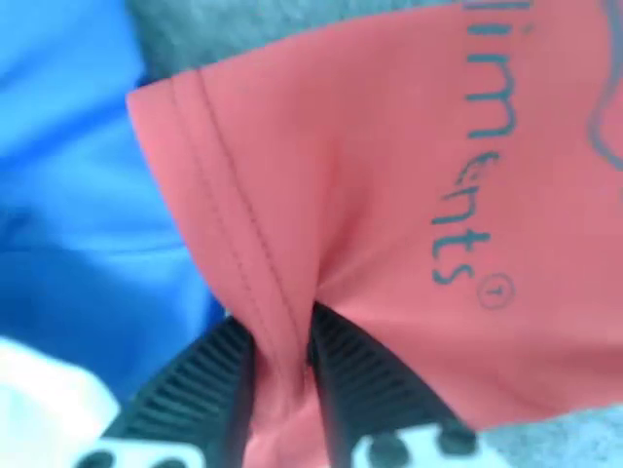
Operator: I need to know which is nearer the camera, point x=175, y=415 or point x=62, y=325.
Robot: point x=175, y=415
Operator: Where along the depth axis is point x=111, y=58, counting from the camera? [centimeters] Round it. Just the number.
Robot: 10
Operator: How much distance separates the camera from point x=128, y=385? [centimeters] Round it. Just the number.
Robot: 14
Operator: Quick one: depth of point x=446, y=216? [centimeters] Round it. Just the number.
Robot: 12
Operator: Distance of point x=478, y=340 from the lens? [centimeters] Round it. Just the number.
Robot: 14
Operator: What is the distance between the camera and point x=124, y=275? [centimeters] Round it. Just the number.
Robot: 14
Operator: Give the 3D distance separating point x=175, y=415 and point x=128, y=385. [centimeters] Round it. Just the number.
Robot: 7
